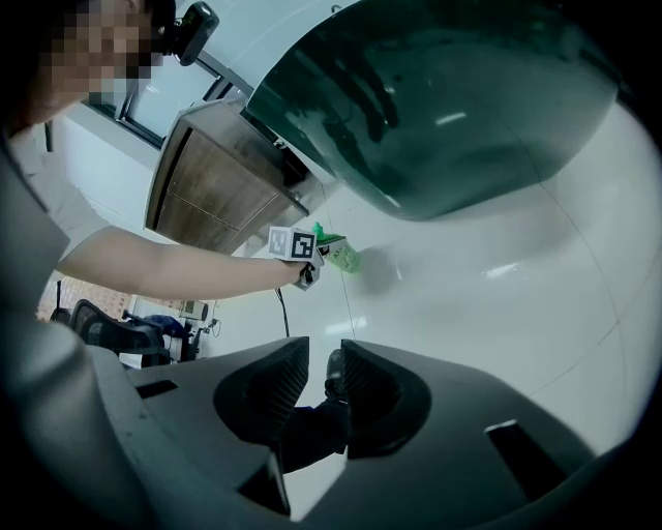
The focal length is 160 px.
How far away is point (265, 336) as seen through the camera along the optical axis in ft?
2.253

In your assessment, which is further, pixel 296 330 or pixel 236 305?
pixel 236 305

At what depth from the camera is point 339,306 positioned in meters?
0.524

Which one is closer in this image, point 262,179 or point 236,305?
point 262,179

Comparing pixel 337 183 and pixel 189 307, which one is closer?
pixel 337 183

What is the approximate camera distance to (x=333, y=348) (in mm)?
477

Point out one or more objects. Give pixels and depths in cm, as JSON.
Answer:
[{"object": "wooden cabinet", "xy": [217, 197], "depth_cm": 62.6}]

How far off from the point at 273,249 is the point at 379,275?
32.7 centimetres

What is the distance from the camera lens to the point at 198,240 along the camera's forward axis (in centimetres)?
82.3

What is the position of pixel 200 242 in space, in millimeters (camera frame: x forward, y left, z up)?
(843, 824, 134)

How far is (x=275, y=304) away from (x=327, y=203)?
57.1 cm

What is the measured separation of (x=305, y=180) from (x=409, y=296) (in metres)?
0.996

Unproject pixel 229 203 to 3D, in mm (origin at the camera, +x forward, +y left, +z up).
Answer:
(672, 488, 297)

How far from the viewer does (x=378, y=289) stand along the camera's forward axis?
46.7 cm

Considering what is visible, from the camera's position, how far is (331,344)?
0.487m

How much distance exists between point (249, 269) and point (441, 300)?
1.511ft

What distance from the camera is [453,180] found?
277 mm

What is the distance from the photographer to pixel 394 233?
1.641 feet
